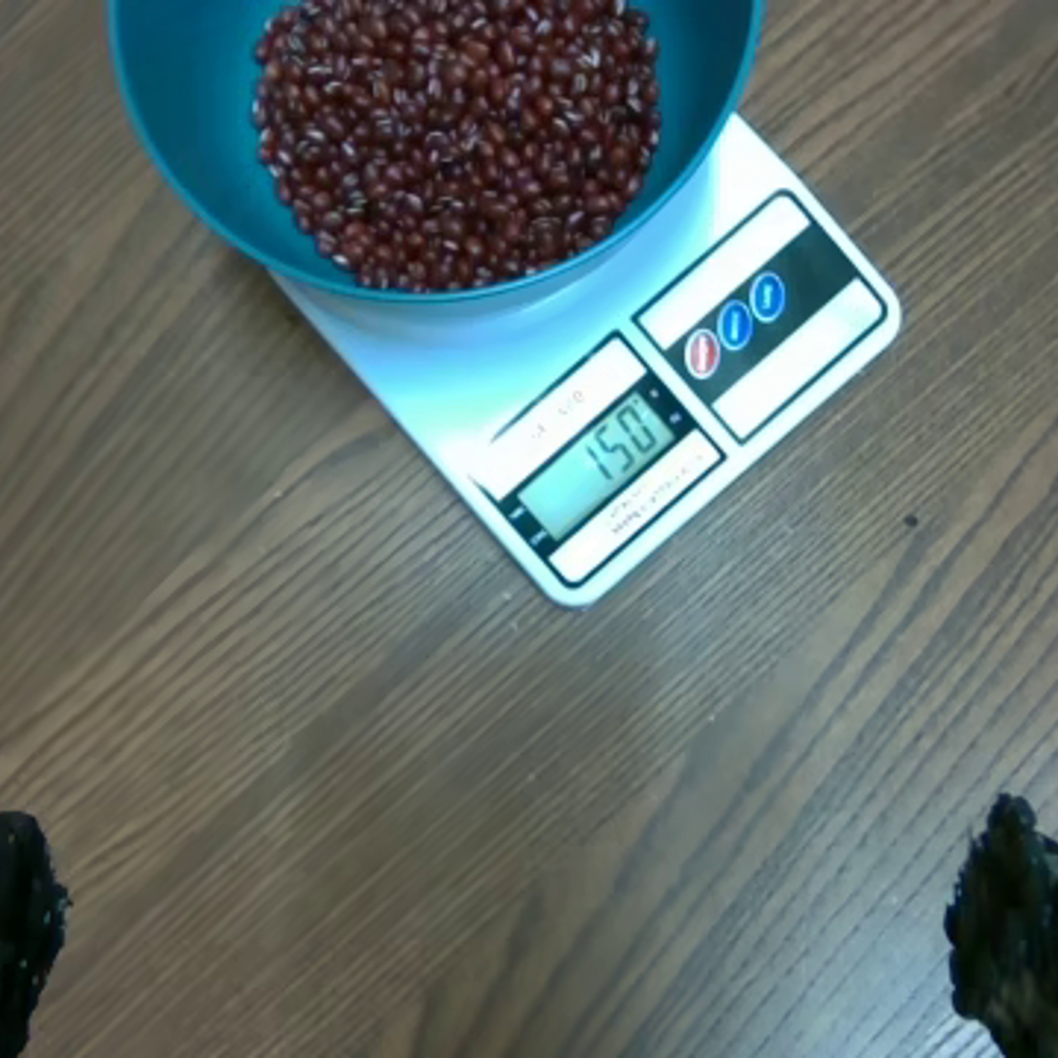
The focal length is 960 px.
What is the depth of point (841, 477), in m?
0.33
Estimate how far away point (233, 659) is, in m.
0.33
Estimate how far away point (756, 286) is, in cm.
31.5
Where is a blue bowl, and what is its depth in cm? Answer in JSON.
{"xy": [183, 42], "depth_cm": 26.9}
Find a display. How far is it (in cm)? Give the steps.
Position in the image: (627, 439)
Endpoints: (535, 519), (655, 416)
Size in pixels = sqrt((655 - 535)**2 + (519 - 416)**2) = 158 px
Real size ~ 5.2 cm
Distance from the camera = focal length * real size / size in pixels = 960 * 5.2 / 158 = 31.6 cm
